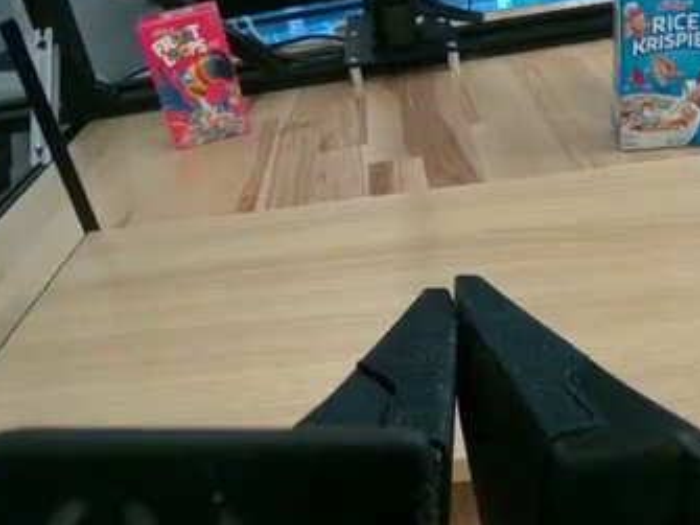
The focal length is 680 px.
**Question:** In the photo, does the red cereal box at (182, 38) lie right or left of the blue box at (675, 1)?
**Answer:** Left

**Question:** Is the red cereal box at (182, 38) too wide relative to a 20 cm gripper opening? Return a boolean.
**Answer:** False

